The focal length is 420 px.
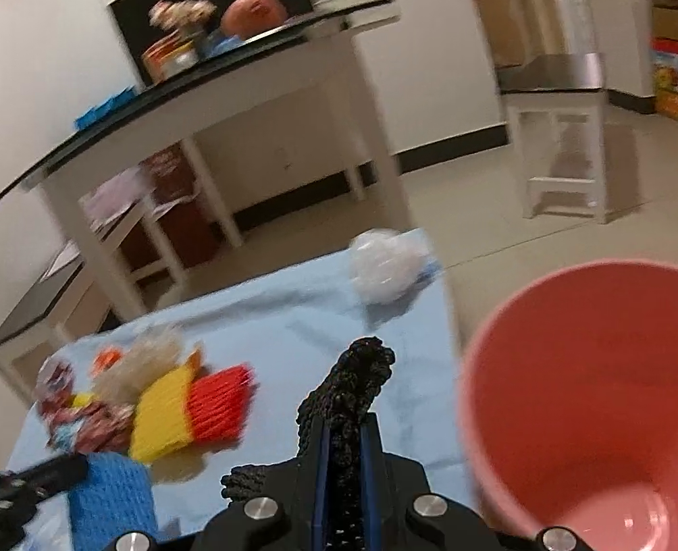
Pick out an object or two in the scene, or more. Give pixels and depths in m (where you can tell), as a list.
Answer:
- small white side table [558, 136]: 1.798 m
- pink bin [633, 440]: 0.286 m
- black foam net [356, 389]

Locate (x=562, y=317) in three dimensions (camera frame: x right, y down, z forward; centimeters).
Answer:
(15.6, 2.6, 26.0)

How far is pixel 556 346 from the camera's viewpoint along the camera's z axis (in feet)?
0.877

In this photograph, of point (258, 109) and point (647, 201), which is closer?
point (647, 201)

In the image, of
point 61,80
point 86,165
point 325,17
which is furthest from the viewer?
point 61,80

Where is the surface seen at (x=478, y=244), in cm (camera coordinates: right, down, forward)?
(43.8, -10.3, 126.1)

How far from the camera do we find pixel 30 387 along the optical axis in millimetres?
938

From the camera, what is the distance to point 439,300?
315 mm

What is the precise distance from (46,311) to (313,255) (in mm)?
949

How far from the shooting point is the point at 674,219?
1031 millimetres

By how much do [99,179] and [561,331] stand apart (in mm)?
752

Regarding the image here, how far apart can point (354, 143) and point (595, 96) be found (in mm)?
1101

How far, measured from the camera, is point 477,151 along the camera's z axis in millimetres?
1909

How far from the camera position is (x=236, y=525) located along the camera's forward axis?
0.067 m

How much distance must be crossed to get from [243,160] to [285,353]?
1647 millimetres

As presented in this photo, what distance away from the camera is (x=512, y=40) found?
2664 millimetres

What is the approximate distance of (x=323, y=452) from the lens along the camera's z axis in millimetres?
98

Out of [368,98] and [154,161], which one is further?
[154,161]
